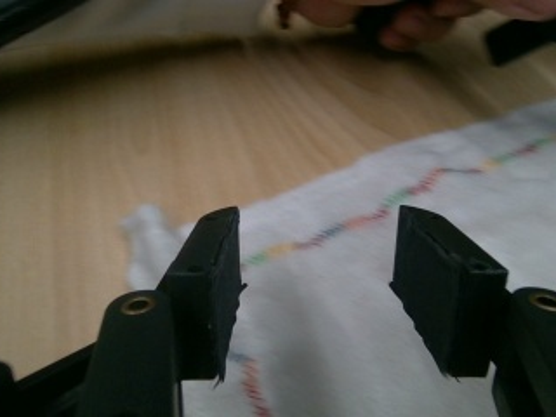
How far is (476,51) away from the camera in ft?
0.740

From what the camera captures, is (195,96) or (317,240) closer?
(317,240)

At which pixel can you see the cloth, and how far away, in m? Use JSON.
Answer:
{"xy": [541, 219], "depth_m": 0.161}

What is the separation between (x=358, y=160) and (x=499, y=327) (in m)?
0.119

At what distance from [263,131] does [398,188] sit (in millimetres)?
73

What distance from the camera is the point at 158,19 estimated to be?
220 mm

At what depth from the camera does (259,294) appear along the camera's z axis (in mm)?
146

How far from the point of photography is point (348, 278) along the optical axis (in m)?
0.148

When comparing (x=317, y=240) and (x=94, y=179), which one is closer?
(x=317, y=240)

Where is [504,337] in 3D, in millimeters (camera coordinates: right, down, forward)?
(42, 24, 69)

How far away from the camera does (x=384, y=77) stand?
8.43 inches

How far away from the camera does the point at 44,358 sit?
0.443ft

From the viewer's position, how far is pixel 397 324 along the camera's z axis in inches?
5.44

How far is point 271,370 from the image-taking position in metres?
0.131

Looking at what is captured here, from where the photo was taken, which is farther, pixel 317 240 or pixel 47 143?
pixel 47 143

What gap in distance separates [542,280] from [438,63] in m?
0.137

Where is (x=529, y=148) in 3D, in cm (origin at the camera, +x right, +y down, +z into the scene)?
(12.4, -3.0, 18.3)

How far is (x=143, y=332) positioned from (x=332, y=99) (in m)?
0.172
